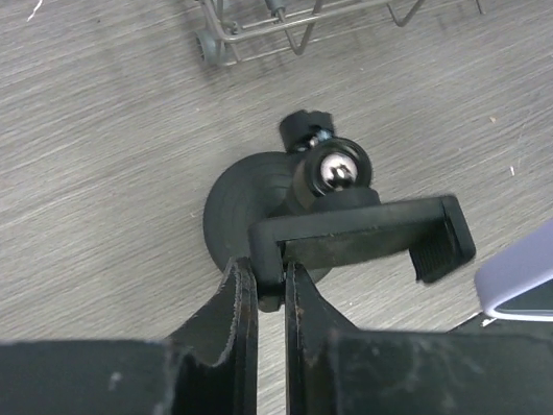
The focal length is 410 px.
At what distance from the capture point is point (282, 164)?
318 mm

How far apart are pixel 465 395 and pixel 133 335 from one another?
30.0 centimetres

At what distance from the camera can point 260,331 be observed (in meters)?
0.309

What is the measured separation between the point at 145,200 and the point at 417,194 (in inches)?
8.76

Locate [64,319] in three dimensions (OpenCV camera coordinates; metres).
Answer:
(-0.152, 0.080, 0.290)

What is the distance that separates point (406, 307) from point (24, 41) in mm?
365

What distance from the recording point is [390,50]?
365 mm

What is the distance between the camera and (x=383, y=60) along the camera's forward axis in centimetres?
36.2

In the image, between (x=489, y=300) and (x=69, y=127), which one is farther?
(x=69, y=127)

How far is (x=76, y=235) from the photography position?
301mm

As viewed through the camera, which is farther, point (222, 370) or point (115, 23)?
point (115, 23)

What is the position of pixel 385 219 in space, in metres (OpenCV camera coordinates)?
(0.036, 0.004, 0.133)

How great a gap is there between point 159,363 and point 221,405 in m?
0.024

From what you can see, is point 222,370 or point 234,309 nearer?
point 222,370

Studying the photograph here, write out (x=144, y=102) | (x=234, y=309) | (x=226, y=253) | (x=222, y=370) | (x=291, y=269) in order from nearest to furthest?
(x=222, y=370) < (x=234, y=309) < (x=291, y=269) < (x=226, y=253) < (x=144, y=102)

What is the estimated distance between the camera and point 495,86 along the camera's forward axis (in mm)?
376

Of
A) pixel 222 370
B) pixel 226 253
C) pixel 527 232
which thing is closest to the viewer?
pixel 222 370

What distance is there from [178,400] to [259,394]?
0.941 feet

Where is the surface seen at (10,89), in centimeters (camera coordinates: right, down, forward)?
(-20.0, -8.9, 31.1)

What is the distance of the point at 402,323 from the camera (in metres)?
0.327

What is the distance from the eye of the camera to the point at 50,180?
11.97 inches

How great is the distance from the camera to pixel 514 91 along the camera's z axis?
0.378 meters

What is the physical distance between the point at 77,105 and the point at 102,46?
2.06 inches
